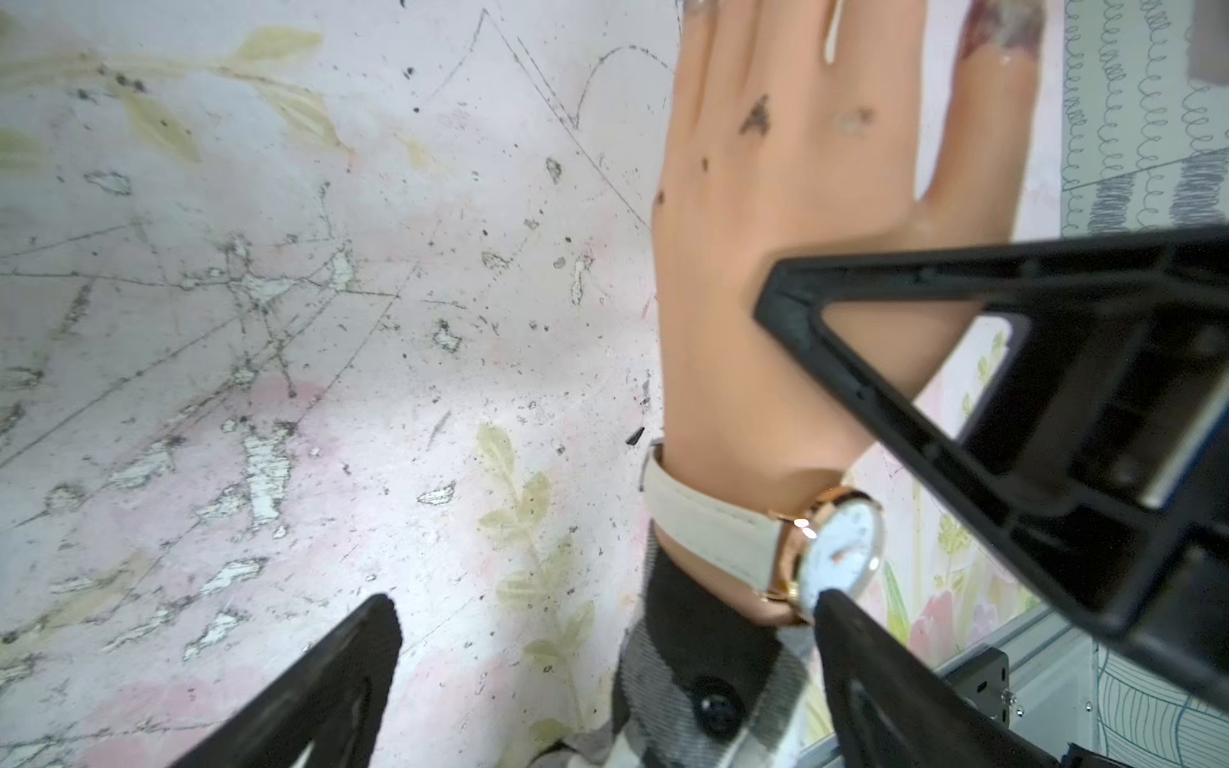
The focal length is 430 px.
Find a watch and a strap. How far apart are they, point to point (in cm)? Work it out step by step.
Watch: pixel (817, 550), depth ≈ 11.1 cm
Strap: pixel (723, 532), depth ≈ 11.7 cm
Gap in the image plane ≈ 2.2 cm
Depth gap = 11.7 - 11.1 = 0.6 cm
Straight-line distance = √(gap in the image plane² + depth gap²) = √(2.2² + 0.6²) = 2.3 cm
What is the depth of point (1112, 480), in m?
0.072
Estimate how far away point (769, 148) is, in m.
0.105
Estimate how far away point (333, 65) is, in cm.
16.4
